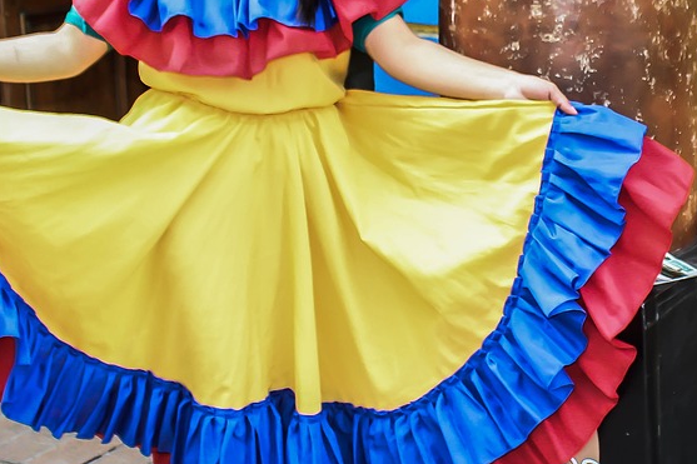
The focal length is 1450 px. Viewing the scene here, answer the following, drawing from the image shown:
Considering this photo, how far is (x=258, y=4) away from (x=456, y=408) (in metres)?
0.82

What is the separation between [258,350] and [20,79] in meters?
0.73

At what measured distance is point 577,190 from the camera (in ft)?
8.20

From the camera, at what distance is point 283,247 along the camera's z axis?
2749 millimetres

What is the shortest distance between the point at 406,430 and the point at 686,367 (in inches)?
21.3

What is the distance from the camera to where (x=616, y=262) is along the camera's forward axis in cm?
252

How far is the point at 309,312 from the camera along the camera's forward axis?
270 centimetres

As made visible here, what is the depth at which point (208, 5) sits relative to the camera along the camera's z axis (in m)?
2.65

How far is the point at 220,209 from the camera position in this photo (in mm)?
2703

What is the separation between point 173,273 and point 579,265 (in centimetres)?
76

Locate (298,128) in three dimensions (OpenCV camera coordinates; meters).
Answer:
(-0.10, -0.20, 2.77)

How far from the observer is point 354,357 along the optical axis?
8.96ft

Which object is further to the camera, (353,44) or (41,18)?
(41,18)

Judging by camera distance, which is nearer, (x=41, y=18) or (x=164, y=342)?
(x=164, y=342)

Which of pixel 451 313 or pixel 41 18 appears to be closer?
pixel 451 313

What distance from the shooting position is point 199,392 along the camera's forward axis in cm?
273

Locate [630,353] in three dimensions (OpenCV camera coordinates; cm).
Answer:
(50, 21, 256)

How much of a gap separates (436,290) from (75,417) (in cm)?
75

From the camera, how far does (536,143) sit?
2534mm

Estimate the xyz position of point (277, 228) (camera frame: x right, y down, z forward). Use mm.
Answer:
(-134, -8, 2730)

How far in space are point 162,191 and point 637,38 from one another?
3.02 feet
